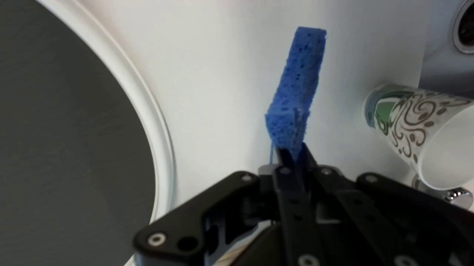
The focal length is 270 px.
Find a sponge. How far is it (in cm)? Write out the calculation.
Location: (297, 89)
Edges: (277, 87), (313, 97)
Size in pixels = √((313 - 277)² + (97 - 87)²) = 37 px
Physical size ≈ 2.2 cm
Depth = focal length · physical size / size in pixels = 270 · 2.2 / 37 = 16.1 cm
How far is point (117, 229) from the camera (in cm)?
31.4
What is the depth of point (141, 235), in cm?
8.7
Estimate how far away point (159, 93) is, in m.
0.278
